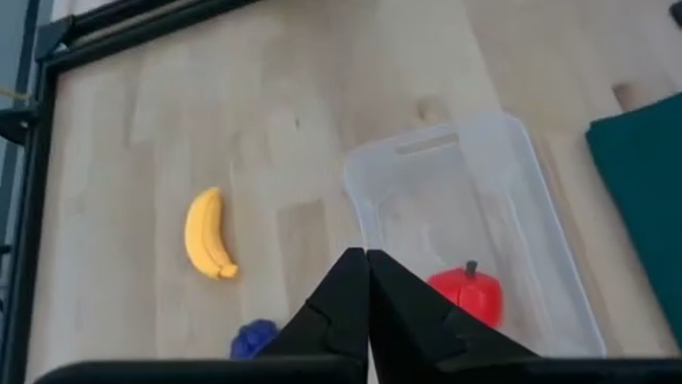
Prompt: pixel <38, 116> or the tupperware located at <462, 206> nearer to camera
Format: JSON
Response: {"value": "tupperware located at <462, 206>"}

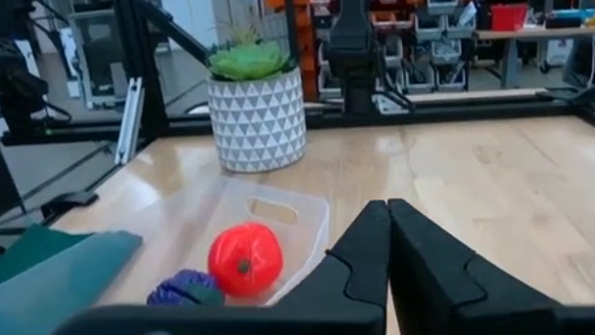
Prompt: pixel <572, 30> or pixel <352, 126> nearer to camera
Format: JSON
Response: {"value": "pixel <352, 126>"}

